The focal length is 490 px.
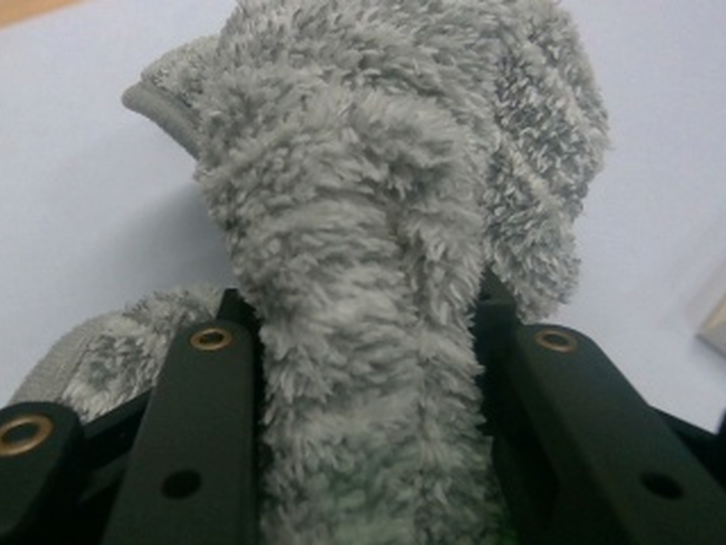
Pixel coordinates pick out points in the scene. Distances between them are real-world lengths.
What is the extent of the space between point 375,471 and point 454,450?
1.4 centimetres

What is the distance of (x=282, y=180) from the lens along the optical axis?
7.6 centimetres

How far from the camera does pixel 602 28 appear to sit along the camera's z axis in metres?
0.274

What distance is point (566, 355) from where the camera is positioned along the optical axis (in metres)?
0.075

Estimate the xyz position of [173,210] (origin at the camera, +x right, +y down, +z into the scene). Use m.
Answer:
(-0.081, -0.027, 0.204)

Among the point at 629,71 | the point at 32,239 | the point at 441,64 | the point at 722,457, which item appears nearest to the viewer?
the point at 722,457

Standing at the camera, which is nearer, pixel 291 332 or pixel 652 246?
pixel 291 332

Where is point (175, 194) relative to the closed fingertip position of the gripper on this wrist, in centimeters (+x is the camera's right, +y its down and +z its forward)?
(-8.2, -3.6, 9.6)

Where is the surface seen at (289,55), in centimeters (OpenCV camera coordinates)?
(-1.3, -3.7, 8.3)

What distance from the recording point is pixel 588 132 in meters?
0.104

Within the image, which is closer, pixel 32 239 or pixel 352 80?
pixel 352 80

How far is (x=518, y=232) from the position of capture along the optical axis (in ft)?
0.338

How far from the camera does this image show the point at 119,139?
219mm

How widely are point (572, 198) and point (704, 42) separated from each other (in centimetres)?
24.1

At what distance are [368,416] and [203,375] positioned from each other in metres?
0.024

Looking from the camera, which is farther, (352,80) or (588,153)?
(588,153)

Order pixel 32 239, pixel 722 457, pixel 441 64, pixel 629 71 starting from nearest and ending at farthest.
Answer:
pixel 722 457 < pixel 441 64 < pixel 32 239 < pixel 629 71

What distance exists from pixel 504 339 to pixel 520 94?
0.049 metres

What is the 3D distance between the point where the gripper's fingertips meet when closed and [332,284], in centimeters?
3.9

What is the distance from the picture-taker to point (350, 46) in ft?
0.271

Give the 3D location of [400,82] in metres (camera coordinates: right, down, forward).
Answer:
(0.006, -0.032, 0.083)

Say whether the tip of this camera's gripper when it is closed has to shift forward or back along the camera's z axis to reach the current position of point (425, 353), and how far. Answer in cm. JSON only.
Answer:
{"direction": "back", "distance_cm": 3.7}

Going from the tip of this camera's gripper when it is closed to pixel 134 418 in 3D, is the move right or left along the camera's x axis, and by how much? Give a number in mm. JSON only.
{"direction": "left", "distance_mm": 34}

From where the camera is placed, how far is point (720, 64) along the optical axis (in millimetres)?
267

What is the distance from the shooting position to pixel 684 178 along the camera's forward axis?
0.231 metres

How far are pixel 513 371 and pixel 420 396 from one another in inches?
0.57

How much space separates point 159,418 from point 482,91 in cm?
7.4
